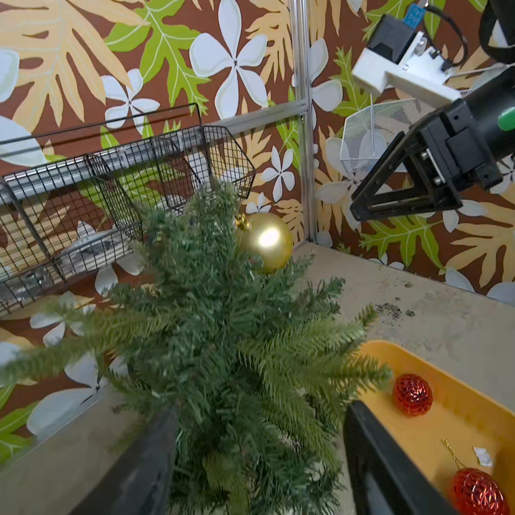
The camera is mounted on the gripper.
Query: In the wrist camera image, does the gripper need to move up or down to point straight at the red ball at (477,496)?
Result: down
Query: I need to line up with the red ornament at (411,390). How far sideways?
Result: 22.5 centimetres to the right
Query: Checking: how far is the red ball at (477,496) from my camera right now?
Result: 32.6 centimetres
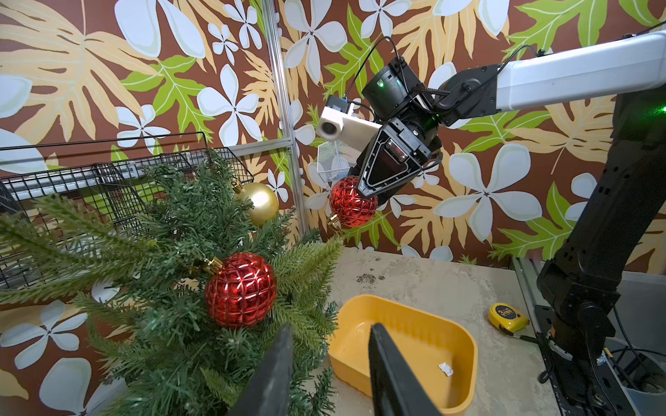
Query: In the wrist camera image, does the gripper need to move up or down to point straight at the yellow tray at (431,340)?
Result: down
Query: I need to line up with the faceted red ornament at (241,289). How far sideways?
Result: 6.6 centimetres to the left
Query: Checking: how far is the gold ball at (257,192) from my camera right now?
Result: 28.1 centimetres
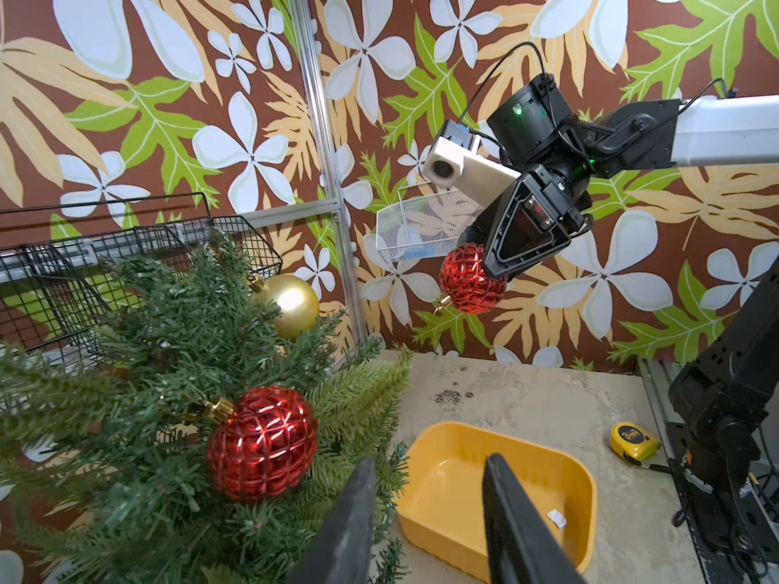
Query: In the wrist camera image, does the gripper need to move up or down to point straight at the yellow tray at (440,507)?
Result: down
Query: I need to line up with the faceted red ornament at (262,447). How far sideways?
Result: 8.3 centimetres to the left
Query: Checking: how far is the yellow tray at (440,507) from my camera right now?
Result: 45.7 centimetres
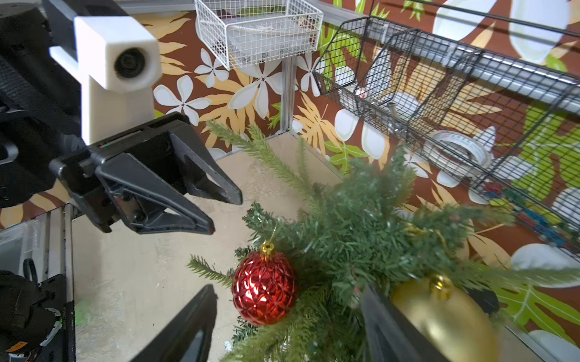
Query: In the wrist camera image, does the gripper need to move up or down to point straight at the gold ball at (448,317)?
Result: down
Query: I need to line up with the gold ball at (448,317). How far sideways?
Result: 9.0 centimetres to the right
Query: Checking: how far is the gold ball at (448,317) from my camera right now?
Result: 11.5 centimetres
